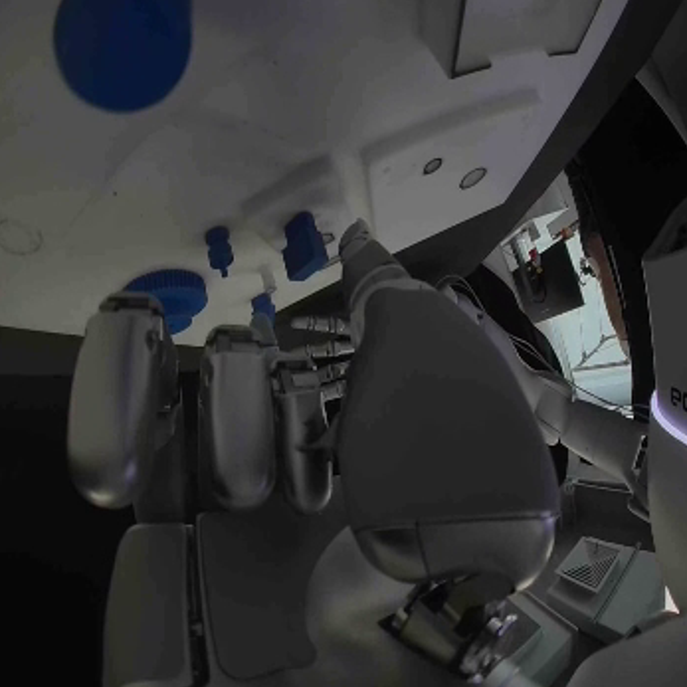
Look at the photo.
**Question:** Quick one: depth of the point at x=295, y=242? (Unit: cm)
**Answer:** 13.8 cm.

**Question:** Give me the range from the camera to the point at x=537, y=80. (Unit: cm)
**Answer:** 9.7 cm.

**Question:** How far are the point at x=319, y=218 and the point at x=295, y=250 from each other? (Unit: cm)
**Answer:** 2.7 cm.

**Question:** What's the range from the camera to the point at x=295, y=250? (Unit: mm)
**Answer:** 138 mm.

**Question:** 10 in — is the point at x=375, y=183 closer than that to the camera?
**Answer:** Yes.

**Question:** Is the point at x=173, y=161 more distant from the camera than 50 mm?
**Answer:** Yes.

